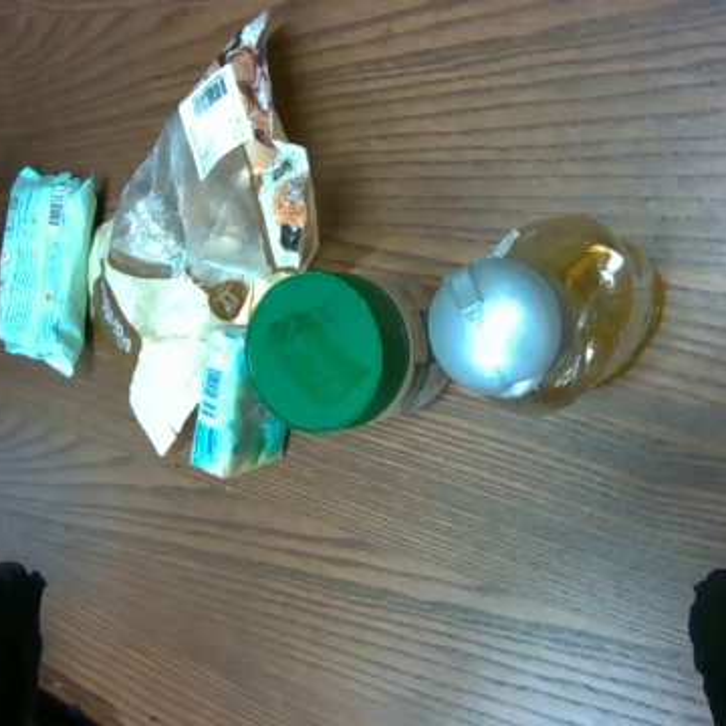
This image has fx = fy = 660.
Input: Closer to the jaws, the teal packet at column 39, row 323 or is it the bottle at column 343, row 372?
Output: bottle
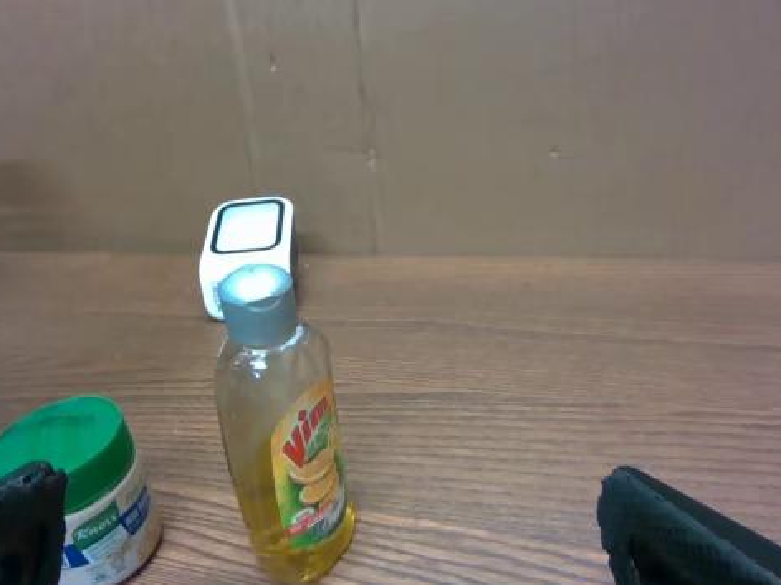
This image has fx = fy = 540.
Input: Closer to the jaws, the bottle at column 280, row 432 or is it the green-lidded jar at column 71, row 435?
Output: bottle
